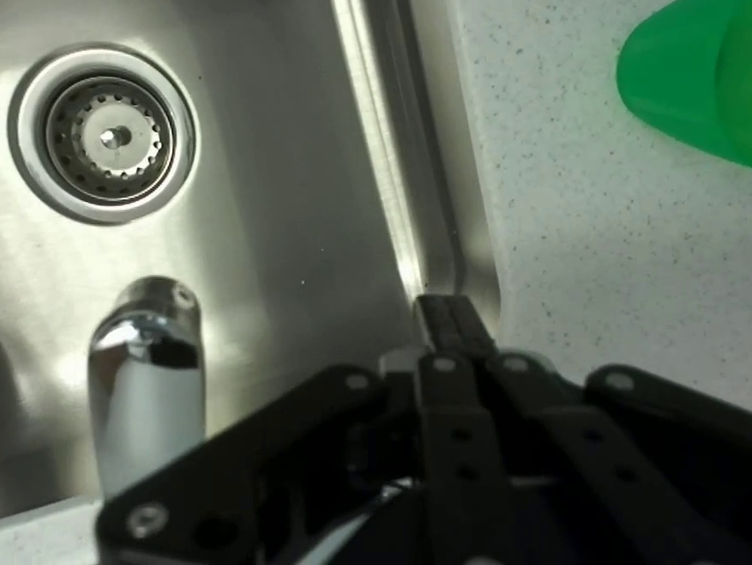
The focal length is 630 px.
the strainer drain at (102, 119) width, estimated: 11 centimetres
